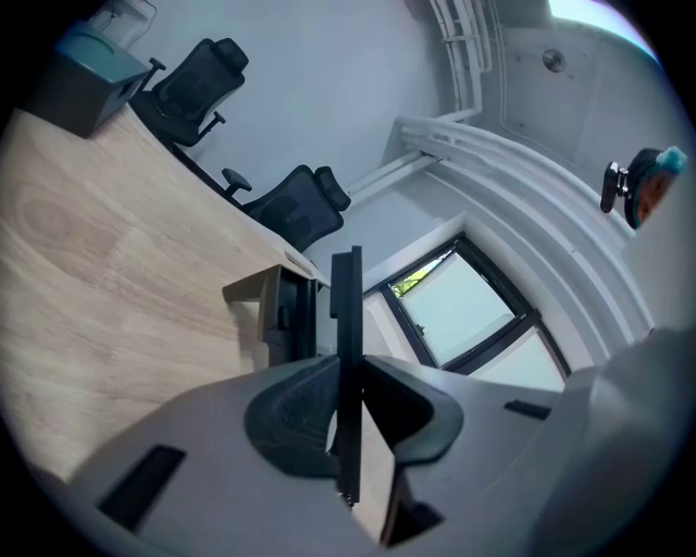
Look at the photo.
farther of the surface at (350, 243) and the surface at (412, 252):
the surface at (350, 243)
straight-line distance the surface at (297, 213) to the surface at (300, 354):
988 mm
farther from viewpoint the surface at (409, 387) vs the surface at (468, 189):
the surface at (468, 189)
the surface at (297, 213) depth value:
963 mm
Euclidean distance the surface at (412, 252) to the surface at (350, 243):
521 mm
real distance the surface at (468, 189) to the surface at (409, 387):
1670 mm
